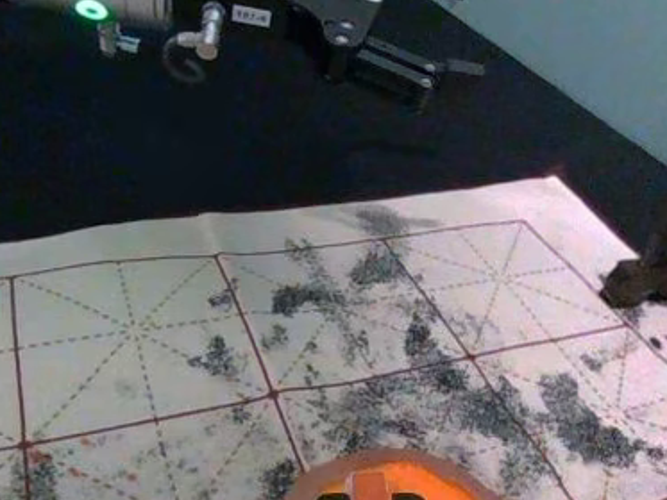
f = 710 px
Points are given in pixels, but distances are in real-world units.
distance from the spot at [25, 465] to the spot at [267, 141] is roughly 283 millimetres
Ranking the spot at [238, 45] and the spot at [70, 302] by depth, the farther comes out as the spot at [238, 45].
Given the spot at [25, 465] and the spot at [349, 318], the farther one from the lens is the spot at [349, 318].
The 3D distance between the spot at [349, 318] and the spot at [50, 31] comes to 391 millimetres.
